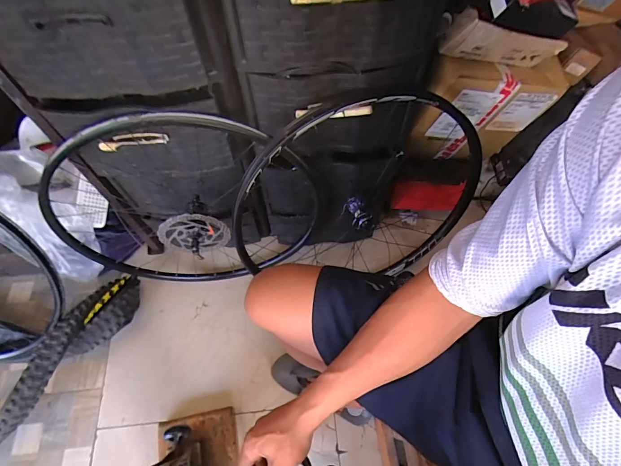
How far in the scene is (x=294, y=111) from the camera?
2.162ft

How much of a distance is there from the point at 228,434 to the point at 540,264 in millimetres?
818

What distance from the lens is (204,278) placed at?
1.069m

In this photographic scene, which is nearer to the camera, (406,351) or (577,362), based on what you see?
(577,362)

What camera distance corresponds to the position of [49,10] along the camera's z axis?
0.451 metres

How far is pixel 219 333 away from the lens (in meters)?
0.989

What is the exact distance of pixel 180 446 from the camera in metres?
0.780

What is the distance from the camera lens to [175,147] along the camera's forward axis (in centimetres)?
66.5

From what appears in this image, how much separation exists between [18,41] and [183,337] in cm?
75.0

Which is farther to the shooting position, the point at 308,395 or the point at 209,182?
the point at 209,182

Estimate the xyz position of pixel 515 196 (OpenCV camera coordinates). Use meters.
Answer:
(0.171, -0.030, 0.296)

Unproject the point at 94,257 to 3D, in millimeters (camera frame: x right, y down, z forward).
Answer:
(-541, 60, 883)

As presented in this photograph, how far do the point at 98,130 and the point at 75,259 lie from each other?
18.15 inches

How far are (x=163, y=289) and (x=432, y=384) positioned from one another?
0.859 m

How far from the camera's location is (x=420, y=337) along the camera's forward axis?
1.301 ft

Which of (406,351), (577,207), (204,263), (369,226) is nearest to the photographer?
(577,207)

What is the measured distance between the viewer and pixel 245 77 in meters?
0.611

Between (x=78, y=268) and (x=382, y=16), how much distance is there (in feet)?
2.933

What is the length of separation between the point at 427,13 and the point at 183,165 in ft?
1.684

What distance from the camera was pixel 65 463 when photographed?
0.857m

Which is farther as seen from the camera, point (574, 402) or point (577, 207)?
point (574, 402)

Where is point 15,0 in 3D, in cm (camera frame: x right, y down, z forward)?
(-36.6, -28.8, 43.7)

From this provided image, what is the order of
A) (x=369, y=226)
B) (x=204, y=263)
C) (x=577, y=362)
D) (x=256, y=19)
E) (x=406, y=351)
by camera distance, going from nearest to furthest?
(x=577, y=362) → (x=406, y=351) → (x=256, y=19) → (x=369, y=226) → (x=204, y=263)
